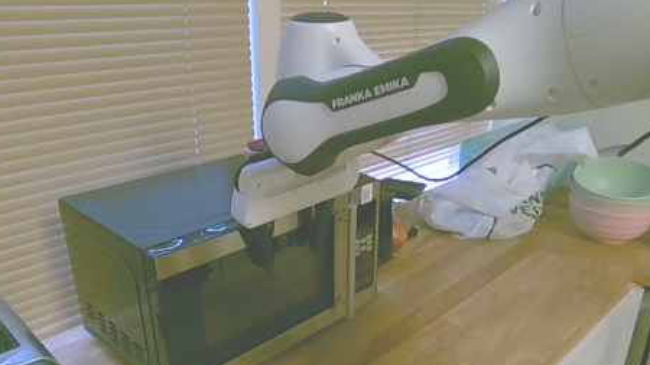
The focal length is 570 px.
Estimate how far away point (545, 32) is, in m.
0.417
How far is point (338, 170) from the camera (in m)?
0.790
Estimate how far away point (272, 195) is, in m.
0.727
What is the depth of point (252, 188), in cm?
69.7
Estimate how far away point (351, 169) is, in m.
0.803
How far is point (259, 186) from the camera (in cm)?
70.1
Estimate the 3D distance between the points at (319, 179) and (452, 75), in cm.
34.4
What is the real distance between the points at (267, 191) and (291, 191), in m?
0.038
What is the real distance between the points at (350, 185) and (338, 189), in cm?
2.2
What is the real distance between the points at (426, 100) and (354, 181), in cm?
35.8
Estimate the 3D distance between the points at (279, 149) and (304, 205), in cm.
21.0
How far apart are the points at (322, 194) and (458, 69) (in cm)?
36.8
